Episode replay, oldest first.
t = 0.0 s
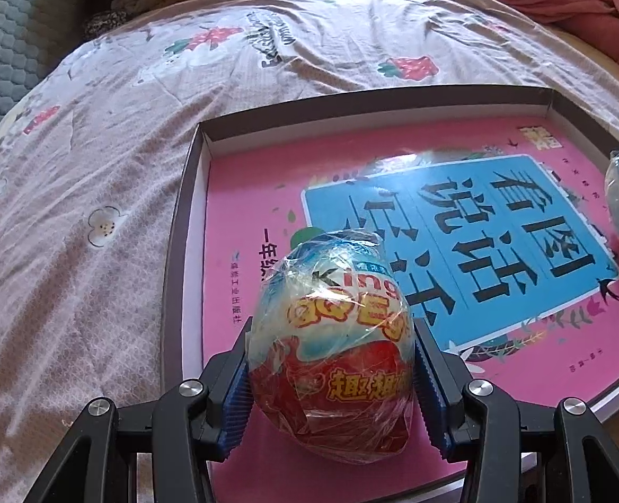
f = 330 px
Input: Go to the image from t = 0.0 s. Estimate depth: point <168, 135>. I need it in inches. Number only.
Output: 9.3
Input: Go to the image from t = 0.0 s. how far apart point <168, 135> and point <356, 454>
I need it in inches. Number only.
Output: 9.9
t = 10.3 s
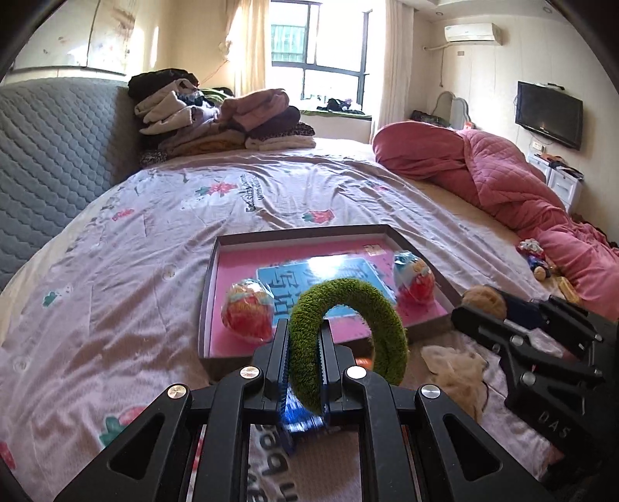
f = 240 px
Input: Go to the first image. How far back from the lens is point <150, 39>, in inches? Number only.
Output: 17.0
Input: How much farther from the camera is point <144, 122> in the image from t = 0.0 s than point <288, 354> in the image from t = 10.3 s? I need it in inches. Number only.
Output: 6.3
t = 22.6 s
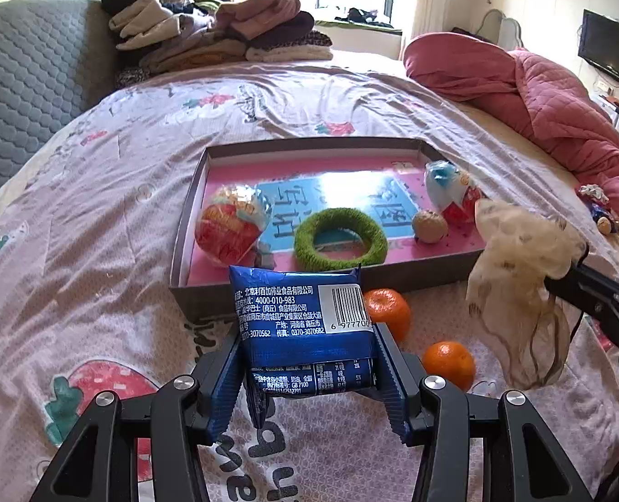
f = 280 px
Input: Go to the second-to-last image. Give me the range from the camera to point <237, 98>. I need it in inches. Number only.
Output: 39.3
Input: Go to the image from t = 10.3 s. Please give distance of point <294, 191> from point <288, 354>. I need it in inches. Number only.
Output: 21.5
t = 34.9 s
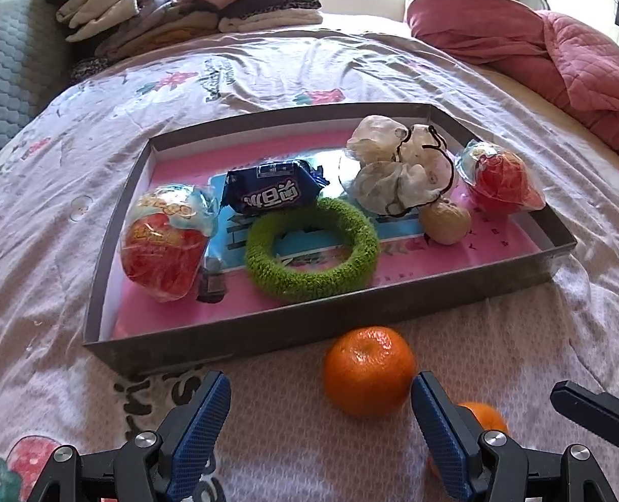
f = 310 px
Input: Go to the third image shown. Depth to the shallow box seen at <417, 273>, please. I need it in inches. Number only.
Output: 7.8
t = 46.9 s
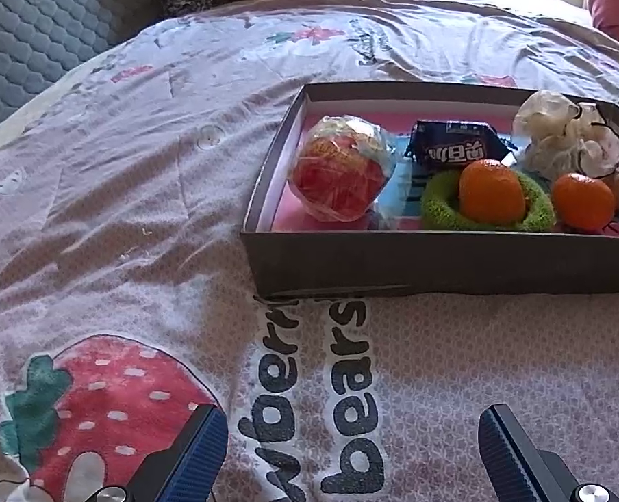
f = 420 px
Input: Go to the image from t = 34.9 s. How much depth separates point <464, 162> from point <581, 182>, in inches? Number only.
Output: 2.4
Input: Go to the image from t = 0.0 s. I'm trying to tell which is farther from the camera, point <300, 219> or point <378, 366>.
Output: point <300, 219>
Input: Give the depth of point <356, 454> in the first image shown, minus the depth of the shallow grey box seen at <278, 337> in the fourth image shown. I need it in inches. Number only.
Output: -2.2
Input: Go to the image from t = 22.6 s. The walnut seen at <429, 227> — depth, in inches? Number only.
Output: 9.0
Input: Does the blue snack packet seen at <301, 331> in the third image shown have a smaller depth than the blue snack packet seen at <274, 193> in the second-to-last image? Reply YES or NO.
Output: YES
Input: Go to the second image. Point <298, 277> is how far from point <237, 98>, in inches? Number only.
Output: 46.2
